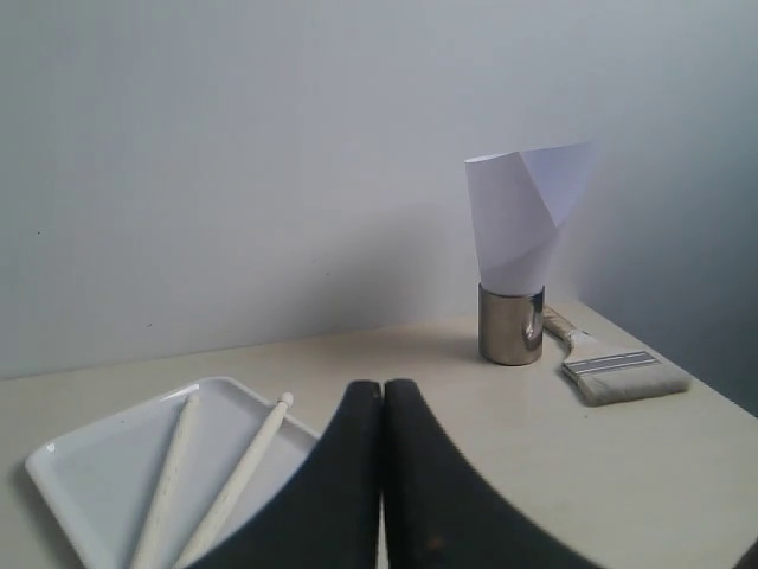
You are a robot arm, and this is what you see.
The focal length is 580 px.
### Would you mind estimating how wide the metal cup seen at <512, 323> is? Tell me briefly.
Maybe 67 mm.

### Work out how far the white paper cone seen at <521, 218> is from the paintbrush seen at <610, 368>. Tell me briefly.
Best guess: 181 mm.

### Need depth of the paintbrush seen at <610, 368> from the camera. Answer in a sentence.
Its depth is about 583 mm.

